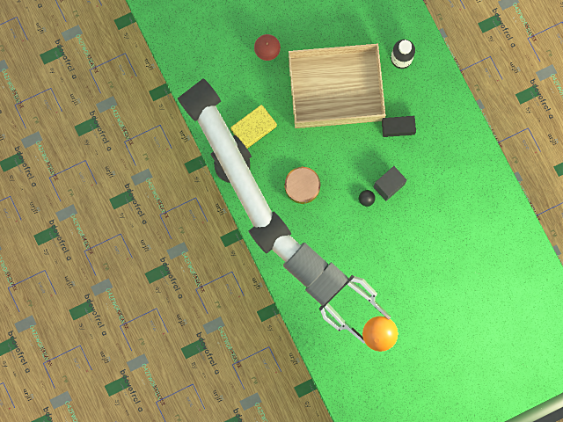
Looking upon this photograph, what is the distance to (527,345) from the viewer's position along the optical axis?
360.5 cm

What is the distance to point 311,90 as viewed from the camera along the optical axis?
3.70 metres

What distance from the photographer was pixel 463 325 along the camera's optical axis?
361.1 cm

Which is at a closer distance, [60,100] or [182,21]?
[182,21]

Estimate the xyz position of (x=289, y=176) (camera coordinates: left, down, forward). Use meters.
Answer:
(-0.020, -0.082, 3.632)

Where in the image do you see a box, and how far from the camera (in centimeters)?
(398, 126), 365.1 centimeters

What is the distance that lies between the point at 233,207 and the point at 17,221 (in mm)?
906

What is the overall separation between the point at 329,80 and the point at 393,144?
0.22 metres

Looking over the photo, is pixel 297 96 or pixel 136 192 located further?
pixel 136 192

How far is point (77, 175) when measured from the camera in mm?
4328

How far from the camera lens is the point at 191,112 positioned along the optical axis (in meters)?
3.32

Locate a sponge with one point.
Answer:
(253,127)

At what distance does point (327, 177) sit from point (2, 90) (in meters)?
1.18

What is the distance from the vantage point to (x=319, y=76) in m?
3.71

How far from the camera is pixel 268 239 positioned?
3368 millimetres

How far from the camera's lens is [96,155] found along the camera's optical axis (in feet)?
14.23

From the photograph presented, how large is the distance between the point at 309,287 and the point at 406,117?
1.727 ft

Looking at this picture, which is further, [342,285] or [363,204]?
[363,204]

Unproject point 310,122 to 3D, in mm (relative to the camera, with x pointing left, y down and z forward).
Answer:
(-70, -210, 3638)
